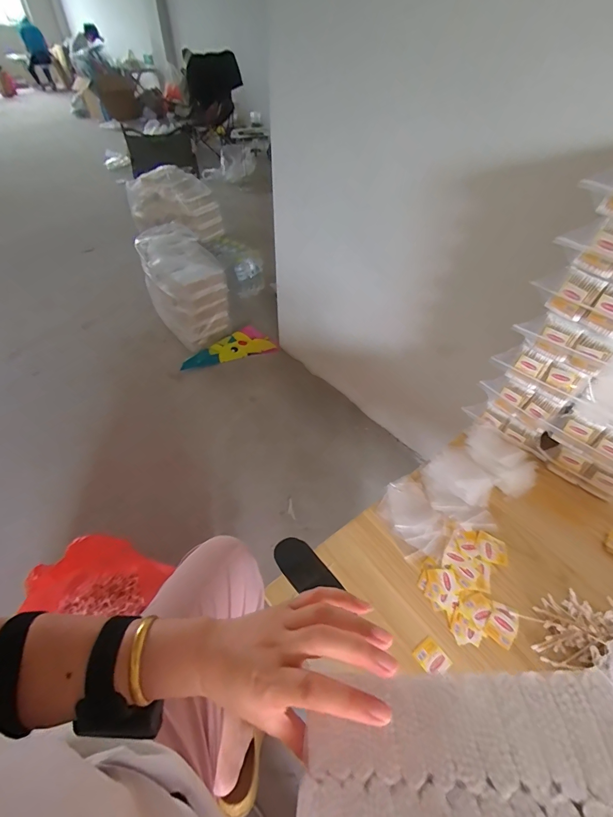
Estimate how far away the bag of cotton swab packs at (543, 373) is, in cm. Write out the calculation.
Edges: (505, 352), (585, 388)
Physical size ≈ 16.1 cm
Apparent size = √((585 - 505)² + (388 - 352)²) = 88 px
Focal length ≈ 380 px
Depth = focal length × physical size / apparent size = 380 × 16.1 / 88 = 69.5 cm
